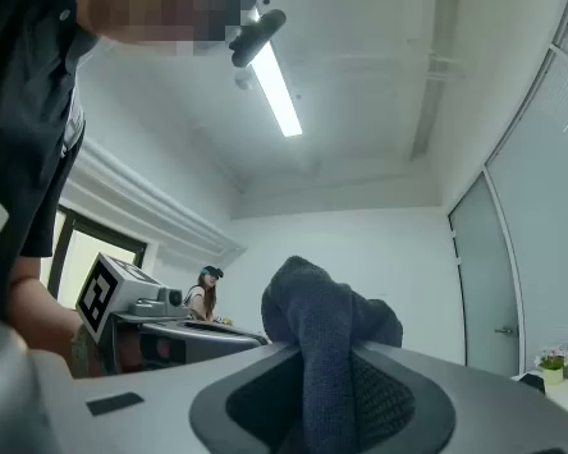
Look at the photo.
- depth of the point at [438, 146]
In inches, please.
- About 76.9 inches.
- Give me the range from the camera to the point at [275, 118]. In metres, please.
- About 1.669 metres.
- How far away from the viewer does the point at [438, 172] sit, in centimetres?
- About 204.6 centimetres.
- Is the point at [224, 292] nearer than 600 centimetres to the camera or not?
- Yep.
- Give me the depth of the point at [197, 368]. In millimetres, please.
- About 68 millimetres.
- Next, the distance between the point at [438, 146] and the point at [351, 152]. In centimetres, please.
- About 127.8 centimetres.
